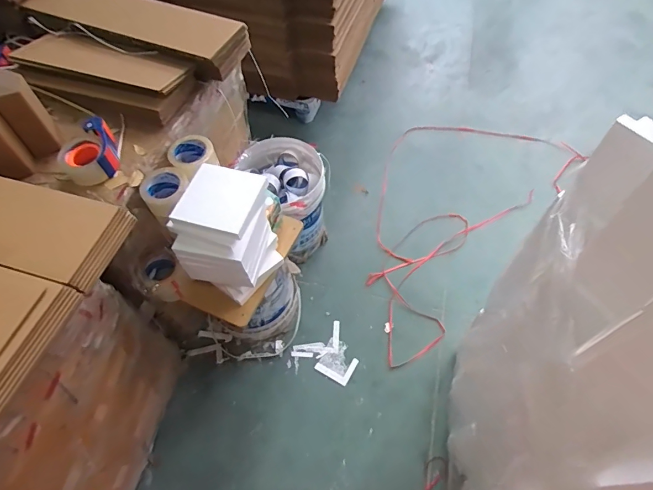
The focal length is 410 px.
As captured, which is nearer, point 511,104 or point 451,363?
point 451,363

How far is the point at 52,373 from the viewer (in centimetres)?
79.7

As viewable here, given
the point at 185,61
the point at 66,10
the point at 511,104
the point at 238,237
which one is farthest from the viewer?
the point at 511,104

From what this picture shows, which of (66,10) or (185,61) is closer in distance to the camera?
(185,61)

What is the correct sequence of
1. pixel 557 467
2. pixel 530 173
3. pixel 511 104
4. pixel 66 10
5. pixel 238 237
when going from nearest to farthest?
1. pixel 557 467
2. pixel 238 237
3. pixel 66 10
4. pixel 530 173
5. pixel 511 104

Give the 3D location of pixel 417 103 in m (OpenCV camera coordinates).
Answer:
(0.472, -0.733, 2.141)

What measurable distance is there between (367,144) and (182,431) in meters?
1.470

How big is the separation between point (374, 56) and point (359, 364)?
5.651 ft

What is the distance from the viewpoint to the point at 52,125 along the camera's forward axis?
39.04 inches

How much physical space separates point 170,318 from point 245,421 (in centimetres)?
41.6

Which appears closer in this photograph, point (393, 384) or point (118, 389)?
point (118, 389)

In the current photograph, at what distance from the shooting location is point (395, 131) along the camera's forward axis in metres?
2.060

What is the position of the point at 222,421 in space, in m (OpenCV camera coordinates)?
(-0.342, 0.577, 1.352)

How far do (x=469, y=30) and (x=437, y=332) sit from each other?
5.963 ft

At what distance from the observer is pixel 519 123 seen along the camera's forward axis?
80.15 inches

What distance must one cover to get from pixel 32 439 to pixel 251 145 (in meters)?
1.008

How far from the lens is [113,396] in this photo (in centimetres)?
105.1

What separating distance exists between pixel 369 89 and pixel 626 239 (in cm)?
187.0

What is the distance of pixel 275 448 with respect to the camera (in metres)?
1.307

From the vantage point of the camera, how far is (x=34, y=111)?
908mm

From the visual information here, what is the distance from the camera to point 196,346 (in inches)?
58.65

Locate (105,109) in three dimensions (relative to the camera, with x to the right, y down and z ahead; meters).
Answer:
(-0.556, -0.341, 1.036)

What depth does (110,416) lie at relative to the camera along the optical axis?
1045mm
